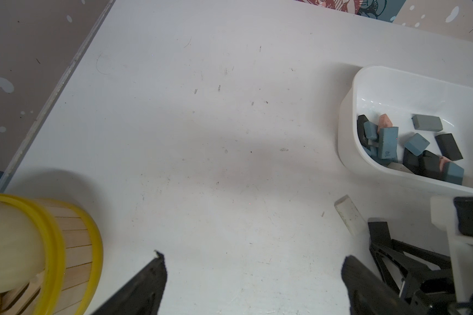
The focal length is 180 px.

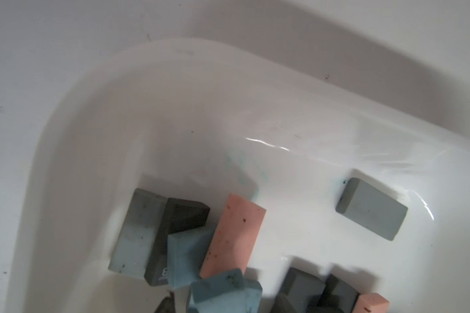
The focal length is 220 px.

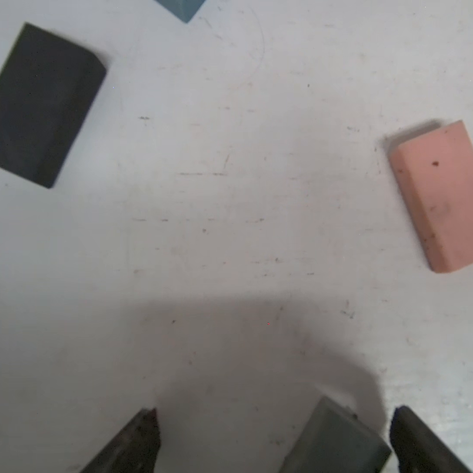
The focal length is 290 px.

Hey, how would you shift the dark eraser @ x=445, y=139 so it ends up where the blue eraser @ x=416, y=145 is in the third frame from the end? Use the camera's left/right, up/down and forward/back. Left 71 millimeters, down 11 millimeters, back 23 millimeters
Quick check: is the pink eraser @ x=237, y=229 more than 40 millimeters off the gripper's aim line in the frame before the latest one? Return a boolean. False
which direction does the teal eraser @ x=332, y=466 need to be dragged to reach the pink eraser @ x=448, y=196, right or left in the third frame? Right
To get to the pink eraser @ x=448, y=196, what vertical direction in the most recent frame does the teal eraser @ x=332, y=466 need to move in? Up
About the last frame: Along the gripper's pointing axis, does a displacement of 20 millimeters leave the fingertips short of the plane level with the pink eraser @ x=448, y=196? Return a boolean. True
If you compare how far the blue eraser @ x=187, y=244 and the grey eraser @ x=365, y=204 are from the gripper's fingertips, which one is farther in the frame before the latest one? The grey eraser
